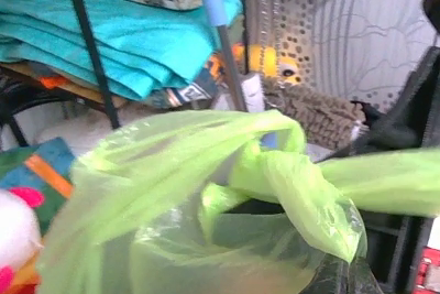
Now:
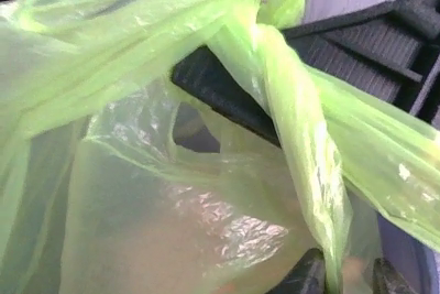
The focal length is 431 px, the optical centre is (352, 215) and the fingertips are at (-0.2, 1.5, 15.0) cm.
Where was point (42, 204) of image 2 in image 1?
[119, 293]
